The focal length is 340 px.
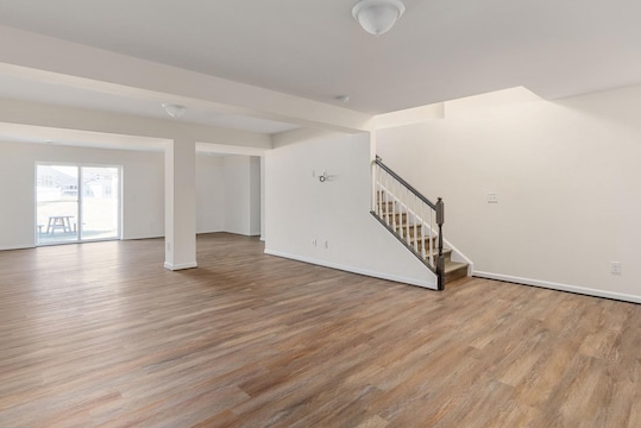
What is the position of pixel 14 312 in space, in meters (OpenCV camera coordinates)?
(-3.36, 1.07, 3.84)

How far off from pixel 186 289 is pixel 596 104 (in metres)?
5.83

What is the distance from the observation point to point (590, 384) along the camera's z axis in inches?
90.3

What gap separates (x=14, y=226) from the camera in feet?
26.8

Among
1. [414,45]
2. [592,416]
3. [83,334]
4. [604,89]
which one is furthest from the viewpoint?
[604,89]

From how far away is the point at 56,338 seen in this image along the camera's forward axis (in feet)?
10.3

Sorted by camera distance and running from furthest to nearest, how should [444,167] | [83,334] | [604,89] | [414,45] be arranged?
[444,167] > [604,89] > [83,334] > [414,45]

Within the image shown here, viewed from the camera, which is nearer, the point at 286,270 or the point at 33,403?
the point at 33,403

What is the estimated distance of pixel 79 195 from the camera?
917cm

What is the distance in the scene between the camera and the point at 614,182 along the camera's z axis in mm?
3949

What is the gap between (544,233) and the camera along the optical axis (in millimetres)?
4516

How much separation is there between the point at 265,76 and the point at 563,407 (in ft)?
12.0

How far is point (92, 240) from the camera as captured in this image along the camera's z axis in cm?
935

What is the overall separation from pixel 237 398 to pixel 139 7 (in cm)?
262

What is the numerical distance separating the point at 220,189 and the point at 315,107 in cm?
780

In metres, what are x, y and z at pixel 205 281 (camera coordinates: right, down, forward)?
(-1.73, 1.00, 5.16)

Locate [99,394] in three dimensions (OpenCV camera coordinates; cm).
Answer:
(-144, 117, 227)

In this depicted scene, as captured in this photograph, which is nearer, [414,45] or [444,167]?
[414,45]

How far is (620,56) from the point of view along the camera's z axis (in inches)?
115

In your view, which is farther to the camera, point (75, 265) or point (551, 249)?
point (75, 265)

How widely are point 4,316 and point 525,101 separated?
6816 mm

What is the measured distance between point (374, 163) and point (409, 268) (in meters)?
1.75

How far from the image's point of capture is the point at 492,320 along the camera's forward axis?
136 inches
